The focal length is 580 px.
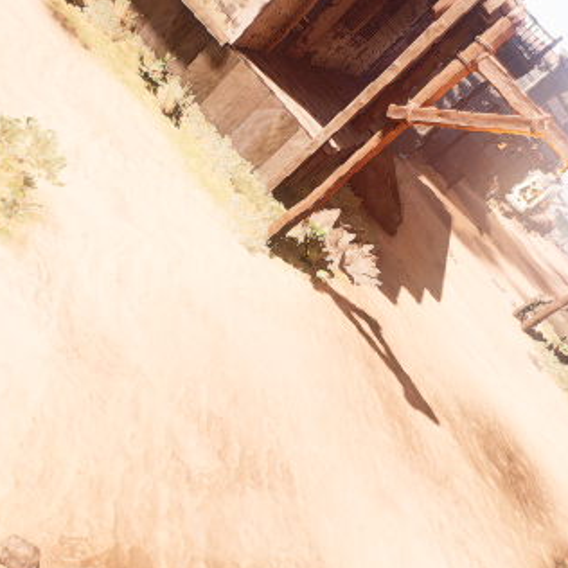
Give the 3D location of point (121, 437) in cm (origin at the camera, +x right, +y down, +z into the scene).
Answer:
(-100, 92, 350)

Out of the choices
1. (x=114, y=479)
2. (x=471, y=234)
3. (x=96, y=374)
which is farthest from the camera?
(x=471, y=234)

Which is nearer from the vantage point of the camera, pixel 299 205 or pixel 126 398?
pixel 126 398

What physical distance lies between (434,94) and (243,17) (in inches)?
118

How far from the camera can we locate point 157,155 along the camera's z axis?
613 cm

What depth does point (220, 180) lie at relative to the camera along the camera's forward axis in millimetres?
7025

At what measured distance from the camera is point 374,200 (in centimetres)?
1144

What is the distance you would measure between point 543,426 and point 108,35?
9951mm

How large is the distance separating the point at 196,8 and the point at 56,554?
676 centimetres

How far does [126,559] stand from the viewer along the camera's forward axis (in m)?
3.06

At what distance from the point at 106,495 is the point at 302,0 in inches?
285

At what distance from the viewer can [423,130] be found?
18.9 metres

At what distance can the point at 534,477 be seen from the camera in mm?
8965

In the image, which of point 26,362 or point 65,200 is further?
point 65,200

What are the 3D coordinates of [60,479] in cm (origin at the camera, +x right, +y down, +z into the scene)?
(-119, 102, 303)

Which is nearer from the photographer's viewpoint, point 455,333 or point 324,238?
point 324,238

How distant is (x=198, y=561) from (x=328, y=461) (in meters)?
1.87

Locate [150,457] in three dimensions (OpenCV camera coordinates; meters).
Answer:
(-0.85, 1.06, 3.60)

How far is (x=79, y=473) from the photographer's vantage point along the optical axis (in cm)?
313

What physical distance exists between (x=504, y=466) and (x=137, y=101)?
22.4 feet

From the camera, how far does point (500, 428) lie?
30.1 ft

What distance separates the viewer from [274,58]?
8.89 metres

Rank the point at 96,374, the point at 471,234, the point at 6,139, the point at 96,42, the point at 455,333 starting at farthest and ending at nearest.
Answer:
the point at 471,234 > the point at 455,333 > the point at 96,42 > the point at 6,139 > the point at 96,374
